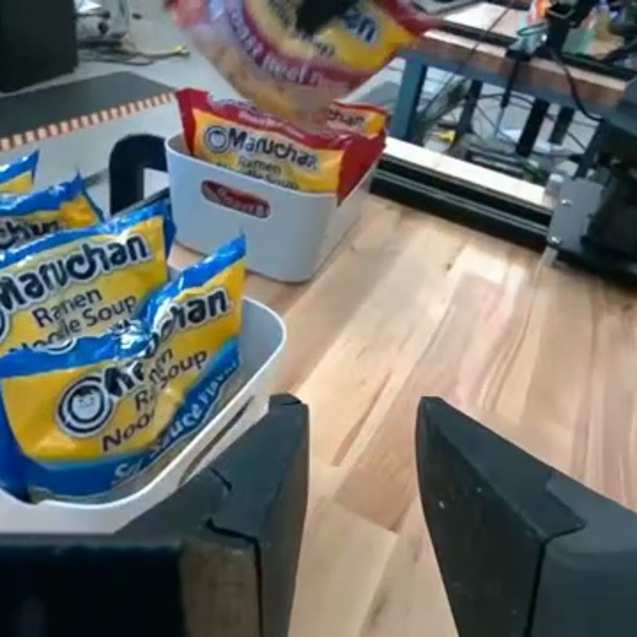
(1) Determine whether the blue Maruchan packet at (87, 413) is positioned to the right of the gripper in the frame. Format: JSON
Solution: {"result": false}
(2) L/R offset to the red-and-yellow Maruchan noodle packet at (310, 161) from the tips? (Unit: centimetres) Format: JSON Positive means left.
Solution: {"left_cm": 1.6}
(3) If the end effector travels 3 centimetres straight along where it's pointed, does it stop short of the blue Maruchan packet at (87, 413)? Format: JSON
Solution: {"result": true}
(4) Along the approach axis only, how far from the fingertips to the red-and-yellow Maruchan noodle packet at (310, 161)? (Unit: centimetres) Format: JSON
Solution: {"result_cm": 34.0}
